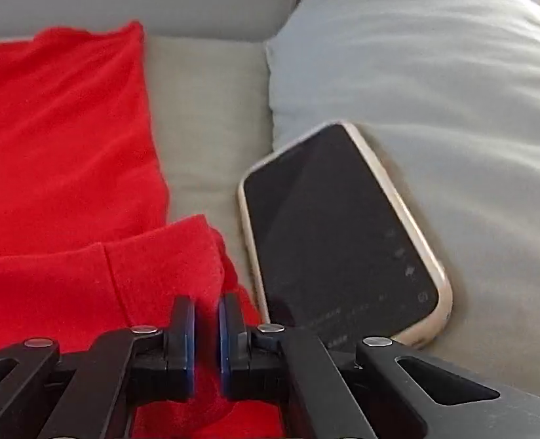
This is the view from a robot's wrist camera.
Query: Guess how far the spot at <450, 234> is from the lens.
Result: 21.2cm.
Query: What distance separates the spot at <521, 298> from the spot at <356, 208>?
Result: 9.3cm.
Query: If I'm looking through this camera, how far away is the spot at <401, 258>?
Result: 20.5cm.
Query: Between the spot at <395, 311> and the spot at <324, 225>, which is nearer the lens?
Result: The spot at <395, 311>.
Query: Estimate depth: the spot at <356, 208>.
Result: 23.9cm.
